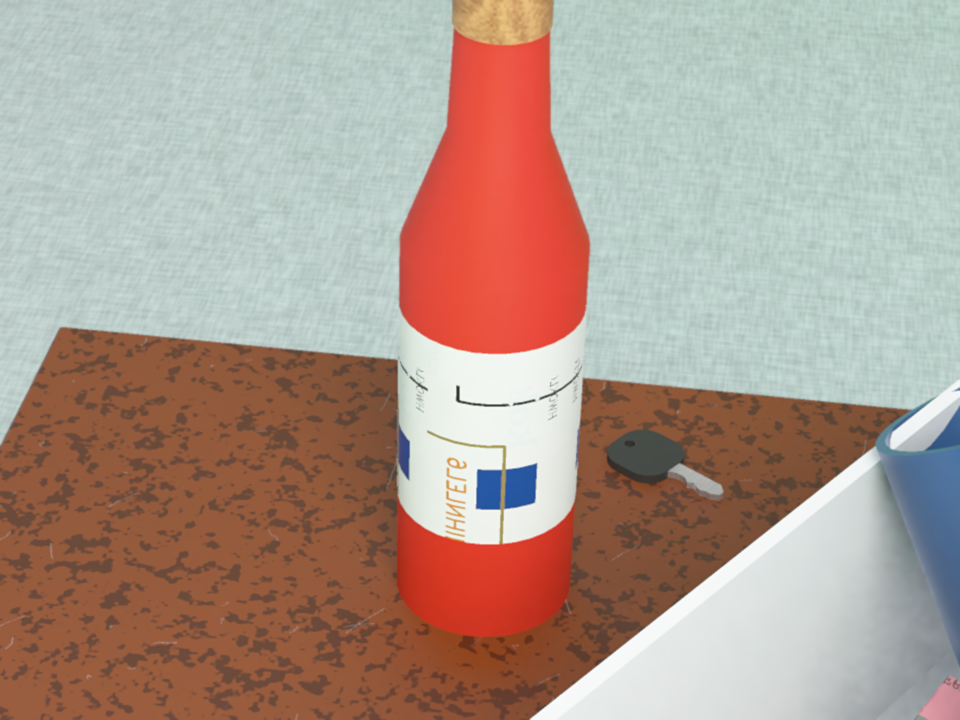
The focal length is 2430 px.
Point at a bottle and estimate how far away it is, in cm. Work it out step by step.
Pixel: (491, 341)
Edge pixels: (398, 316), (585, 319)
Size in pixels = √((585 − 398)² + (319 − 316)²) = 187 px
Actual size ≈ 5.9 cm
Distance = focal length × actual size / size in pixels = 2430 × 5.9 / 187 = 76.7 cm
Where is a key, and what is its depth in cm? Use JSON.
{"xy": [657, 462], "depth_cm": 89.4}
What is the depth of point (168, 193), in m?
2.593
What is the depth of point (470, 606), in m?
0.810
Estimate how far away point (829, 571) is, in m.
0.707
